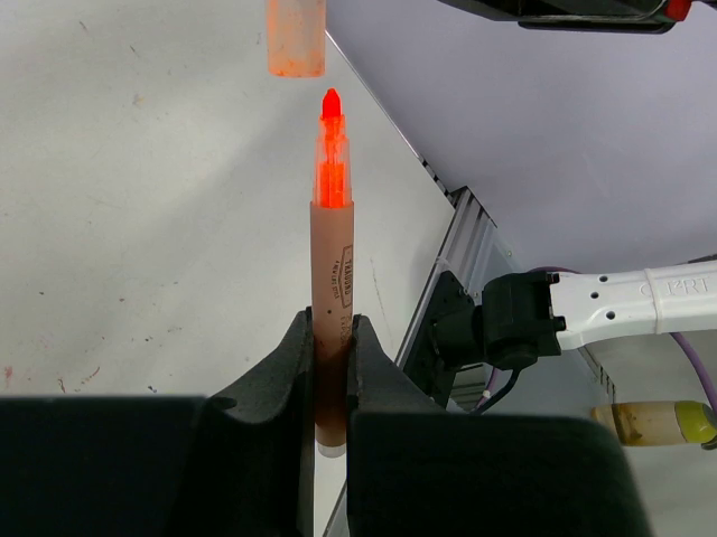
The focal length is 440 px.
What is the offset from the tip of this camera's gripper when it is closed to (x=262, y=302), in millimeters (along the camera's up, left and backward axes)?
(-9, 74, -225)

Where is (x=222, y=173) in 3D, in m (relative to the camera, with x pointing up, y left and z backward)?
(0.086, 0.118, -0.384)

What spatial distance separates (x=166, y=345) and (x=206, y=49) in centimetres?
28.3

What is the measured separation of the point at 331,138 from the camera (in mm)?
101

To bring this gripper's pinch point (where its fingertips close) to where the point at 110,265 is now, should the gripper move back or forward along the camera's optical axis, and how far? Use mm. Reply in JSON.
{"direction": "forward", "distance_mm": 147}

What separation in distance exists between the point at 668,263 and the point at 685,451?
1.454 feet

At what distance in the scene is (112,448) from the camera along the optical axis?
0.105 ft

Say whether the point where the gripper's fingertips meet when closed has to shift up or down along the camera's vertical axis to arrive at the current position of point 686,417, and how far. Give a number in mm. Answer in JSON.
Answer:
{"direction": "down", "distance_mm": 214}

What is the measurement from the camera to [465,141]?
65.3 centimetres

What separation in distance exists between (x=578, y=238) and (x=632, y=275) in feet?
1.074

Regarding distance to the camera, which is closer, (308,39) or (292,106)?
(308,39)

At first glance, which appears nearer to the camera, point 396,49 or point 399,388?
point 399,388

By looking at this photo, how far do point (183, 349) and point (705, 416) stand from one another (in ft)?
2.549

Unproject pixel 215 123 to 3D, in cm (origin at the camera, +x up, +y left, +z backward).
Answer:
(13.4, 12.7, -39.4)

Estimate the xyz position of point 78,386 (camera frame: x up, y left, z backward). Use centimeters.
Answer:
(-7.0, 16.8, -26.3)

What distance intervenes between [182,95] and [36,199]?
0.513 ft

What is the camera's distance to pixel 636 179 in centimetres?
59.8

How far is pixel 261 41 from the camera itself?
47.2cm

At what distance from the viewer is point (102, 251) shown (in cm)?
29.5

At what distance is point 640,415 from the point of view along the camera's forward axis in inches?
28.97

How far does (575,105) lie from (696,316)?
0.327 m

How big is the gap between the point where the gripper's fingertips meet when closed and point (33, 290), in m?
0.220

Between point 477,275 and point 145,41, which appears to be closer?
point 145,41

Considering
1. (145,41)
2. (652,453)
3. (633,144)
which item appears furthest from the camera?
(652,453)

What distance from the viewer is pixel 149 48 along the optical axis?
0.368 meters

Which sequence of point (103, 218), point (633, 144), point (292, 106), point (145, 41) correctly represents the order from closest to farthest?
1. point (103, 218)
2. point (145, 41)
3. point (292, 106)
4. point (633, 144)

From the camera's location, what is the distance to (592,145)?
590 mm
